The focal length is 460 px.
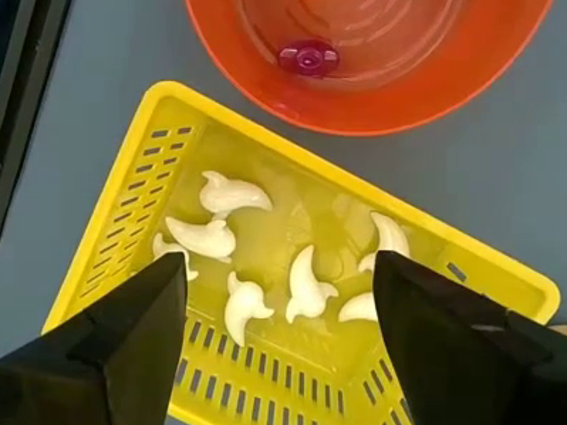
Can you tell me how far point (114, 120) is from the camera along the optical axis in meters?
0.198

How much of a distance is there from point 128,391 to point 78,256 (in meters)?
0.107

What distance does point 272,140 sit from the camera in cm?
14.4

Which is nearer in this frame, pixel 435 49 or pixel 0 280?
pixel 435 49

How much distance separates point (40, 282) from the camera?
0.724 ft

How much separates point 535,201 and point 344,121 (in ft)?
0.338

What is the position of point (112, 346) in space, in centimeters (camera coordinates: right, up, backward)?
(-2.3, -1.8, -6.0)

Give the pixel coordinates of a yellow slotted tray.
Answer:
[142,228]

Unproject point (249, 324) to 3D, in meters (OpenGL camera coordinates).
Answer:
(-0.017, -0.054, -0.225)

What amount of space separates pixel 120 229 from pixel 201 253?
0.142 feet

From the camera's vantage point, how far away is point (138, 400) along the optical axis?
0.219ft

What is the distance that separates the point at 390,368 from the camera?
21.7 cm

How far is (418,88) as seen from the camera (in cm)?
17.3

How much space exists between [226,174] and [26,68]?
3.92 inches

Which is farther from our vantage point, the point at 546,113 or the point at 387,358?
the point at 387,358

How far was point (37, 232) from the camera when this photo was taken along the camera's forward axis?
8.39 inches

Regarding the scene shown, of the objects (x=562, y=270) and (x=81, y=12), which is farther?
(x=562, y=270)

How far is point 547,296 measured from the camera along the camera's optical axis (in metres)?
0.160
